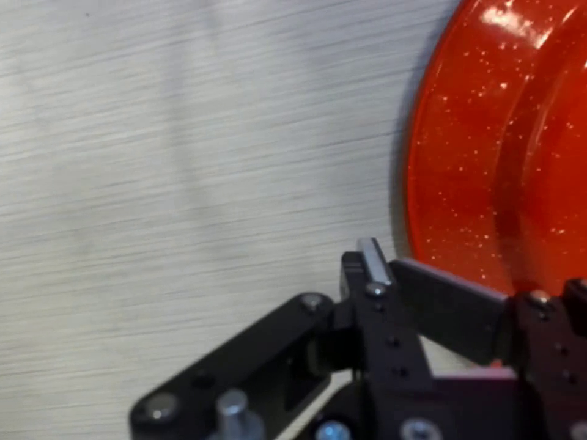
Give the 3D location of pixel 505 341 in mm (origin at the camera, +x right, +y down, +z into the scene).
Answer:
(47, 27, 98)

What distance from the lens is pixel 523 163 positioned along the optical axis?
0.591 ft

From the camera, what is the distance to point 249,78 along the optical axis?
0.20m

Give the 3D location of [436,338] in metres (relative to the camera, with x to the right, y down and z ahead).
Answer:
(0.042, 0.034, 0.130)

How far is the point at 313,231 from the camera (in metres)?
0.21

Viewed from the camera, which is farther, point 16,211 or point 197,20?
point 16,211

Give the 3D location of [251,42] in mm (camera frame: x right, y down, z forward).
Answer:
(-18, -77, 193)

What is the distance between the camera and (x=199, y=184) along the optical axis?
0.21 meters

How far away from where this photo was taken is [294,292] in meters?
0.22

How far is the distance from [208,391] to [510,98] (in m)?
0.16

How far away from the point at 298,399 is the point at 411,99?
0.432ft

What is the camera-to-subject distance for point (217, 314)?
23.4cm

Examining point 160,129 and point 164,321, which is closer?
point 160,129

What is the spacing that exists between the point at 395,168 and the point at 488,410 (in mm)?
128

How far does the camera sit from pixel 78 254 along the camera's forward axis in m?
0.24

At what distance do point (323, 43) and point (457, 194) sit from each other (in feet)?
0.28

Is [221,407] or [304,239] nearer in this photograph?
[221,407]

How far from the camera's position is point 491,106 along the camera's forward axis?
17.7cm

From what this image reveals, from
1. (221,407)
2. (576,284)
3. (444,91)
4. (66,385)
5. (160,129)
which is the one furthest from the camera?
(66,385)

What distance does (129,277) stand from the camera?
236mm

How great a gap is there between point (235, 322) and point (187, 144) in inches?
3.69

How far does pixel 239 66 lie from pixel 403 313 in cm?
13.5

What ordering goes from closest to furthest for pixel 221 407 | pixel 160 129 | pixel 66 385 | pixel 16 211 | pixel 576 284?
pixel 221 407 → pixel 576 284 → pixel 160 129 → pixel 16 211 → pixel 66 385
